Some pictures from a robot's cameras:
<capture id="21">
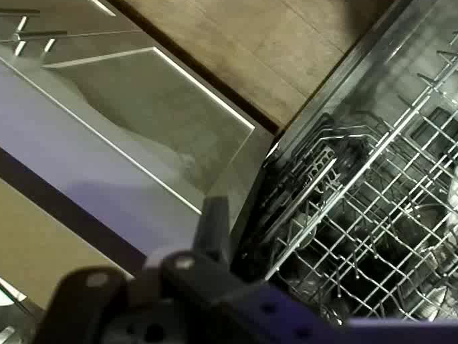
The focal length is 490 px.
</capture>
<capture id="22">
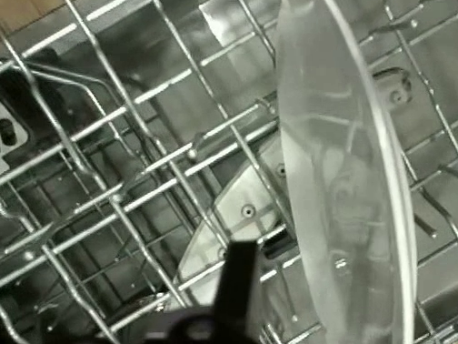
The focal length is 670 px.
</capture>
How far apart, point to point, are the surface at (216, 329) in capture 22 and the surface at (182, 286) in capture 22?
30.2cm.
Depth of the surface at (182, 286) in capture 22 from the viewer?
41.5cm.
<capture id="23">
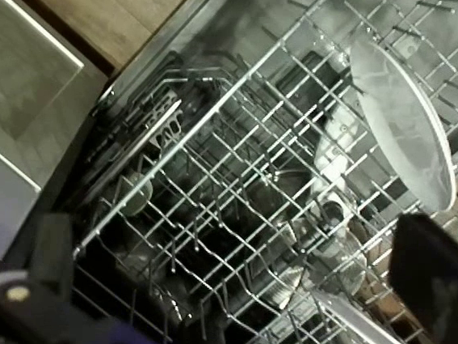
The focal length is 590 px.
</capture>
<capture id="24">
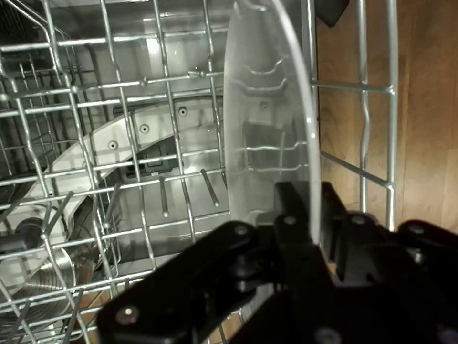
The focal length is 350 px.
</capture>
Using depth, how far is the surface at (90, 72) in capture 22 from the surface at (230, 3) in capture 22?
18.0cm.
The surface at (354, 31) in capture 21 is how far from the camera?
125.0cm.
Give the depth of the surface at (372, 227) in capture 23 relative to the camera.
82.5cm.
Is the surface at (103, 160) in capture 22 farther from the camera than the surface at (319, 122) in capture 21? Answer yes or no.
No.
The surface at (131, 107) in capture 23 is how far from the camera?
100.7cm.
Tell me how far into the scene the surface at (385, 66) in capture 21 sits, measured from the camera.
108.0cm.
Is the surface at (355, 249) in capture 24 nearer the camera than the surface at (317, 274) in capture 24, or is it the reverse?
The surface at (317, 274) in capture 24.
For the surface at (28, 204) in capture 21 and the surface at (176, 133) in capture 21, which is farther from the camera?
The surface at (176, 133) in capture 21.
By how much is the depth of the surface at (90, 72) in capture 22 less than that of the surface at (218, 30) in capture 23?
31.1cm.
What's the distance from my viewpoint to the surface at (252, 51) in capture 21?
132.1cm.
